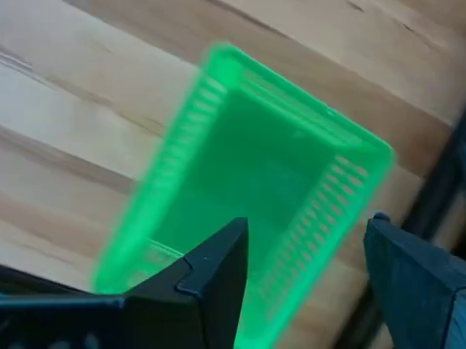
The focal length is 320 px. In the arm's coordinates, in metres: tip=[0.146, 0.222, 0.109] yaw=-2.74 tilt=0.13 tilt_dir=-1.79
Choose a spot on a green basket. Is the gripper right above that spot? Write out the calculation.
Green basket: pixel (265, 159)
Spot straight below the gripper: (281, 158)
Gap right in the image ≈ -0.011 m
Gap up in the image ≈ 0.000 m
Image right, in the arm's axes = (cos(yaw), sin(yaw)) = (cos(-2.74), sin(-2.74)) = (-0.920, -0.391)
Image up, in the arm's axes = (-sin(yaw), cos(yaw)) = (0.391, -0.920)
Move = gap right · image right + gap up · image up = -0.011 · (-0.920, -0.391) + 0.000 · (0.391, -0.920) = (0.010, 0.004) m
Target = tip + move = (0.146, 0.222) + (0.010, 0.004) = (0.156, 0.226) m
Length of the move = √(0.010² + 0.004²) = 0.011 m
Lined up (within 0.02 m)? 0.011 < 0.02, so yes
